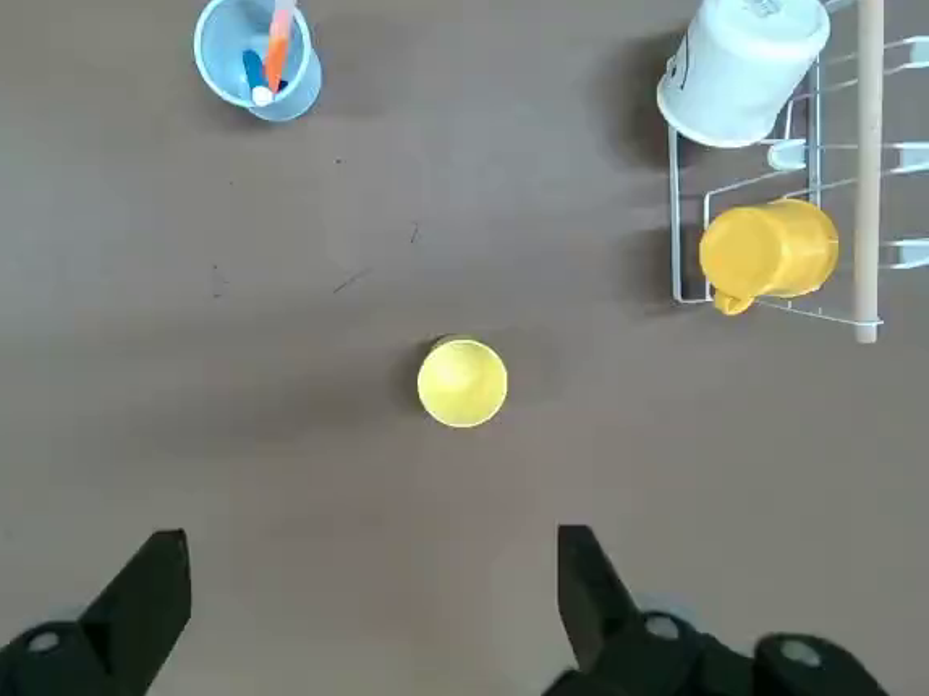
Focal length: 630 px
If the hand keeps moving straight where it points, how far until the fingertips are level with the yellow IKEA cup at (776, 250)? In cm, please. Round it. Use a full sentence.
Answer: The yellow IKEA cup at (776, 250) lies ahead of the gripper tips, along the gripper axis, by 29 cm.
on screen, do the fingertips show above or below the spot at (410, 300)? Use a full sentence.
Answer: The fingertips appear below the spot at (410, 300) in the photo.
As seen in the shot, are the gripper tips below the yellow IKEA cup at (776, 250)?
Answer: Yes.
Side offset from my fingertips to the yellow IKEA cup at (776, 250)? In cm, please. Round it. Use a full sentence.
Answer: Measured left/right from the fingertips, the yellow IKEA cup at (776, 250) sits 26 cm to the right.
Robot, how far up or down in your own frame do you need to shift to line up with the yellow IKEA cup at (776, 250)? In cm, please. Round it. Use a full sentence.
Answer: In the tool frame, the up-or-down offset from the tool line to the yellow IKEA cup at (776, 250) is 6 cm up.
